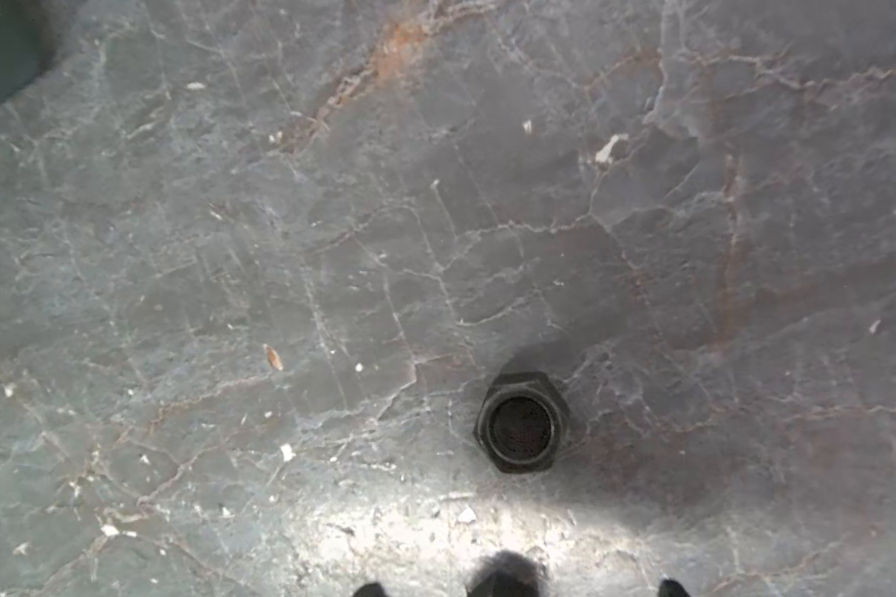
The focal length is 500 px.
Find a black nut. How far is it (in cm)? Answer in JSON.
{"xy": [522, 420], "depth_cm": 12.0}
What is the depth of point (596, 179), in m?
0.118
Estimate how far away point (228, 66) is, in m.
0.125
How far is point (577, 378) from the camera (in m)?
0.125
